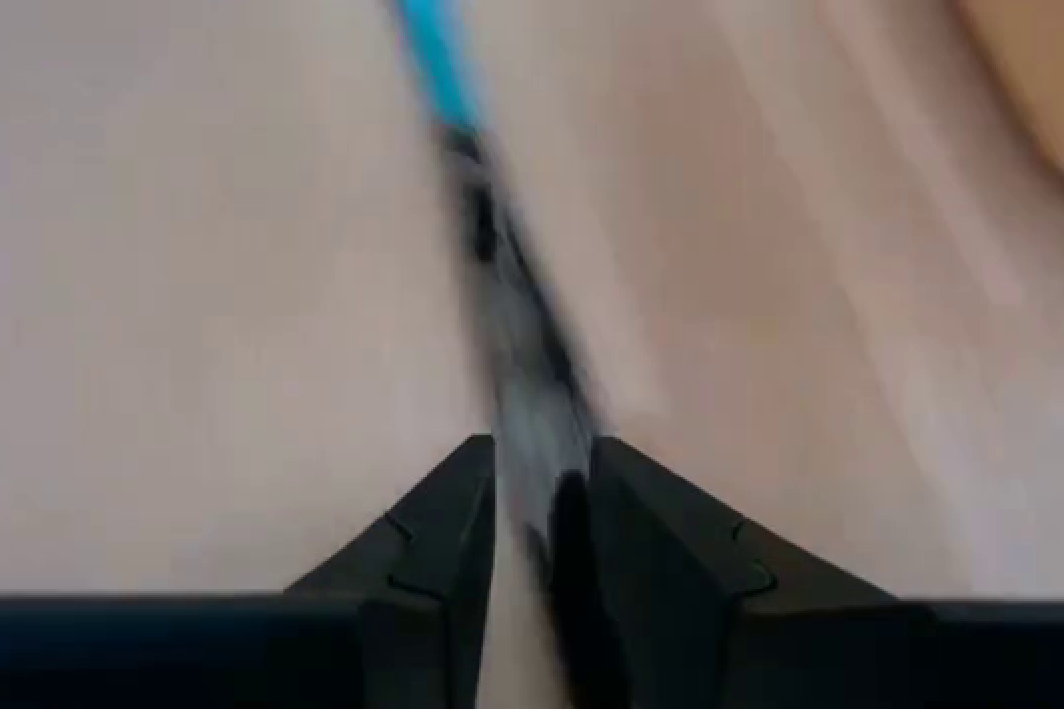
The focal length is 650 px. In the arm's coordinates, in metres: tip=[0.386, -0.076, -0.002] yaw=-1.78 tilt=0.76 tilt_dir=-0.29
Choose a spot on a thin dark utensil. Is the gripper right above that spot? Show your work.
Thin dark utensil: pixel (511, 339)
Going straight down, the gripper lands at: (536, 480)
Offset right in the picture ≈ -0.004 m
Offset up in the picture ≈ 0.029 m
Picture right, in the arm's axes = (cos(yaw), sin(yaw)) = (cos(-1.78), sin(-1.78)) = (-0.208, -0.978)
Picture up, in the arm's axes = (-sin(yaw), cos(yaw)) = (0.978, -0.208)
Move = offset right × picture right + offset up × picture up = -0.004 × (-0.208, -0.978) + 0.029 × (0.978, -0.208) = (0.029, -0.002) m
Goal = tip + move = (0.386, -0.076) + (0.029, -0.002) = (0.415, -0.078) m
Length of the move = √(0.029² + (-0.002)²) = 0.029 m
Lined up (within 0.02 m)? 0.029 ≥ 0.02, so no
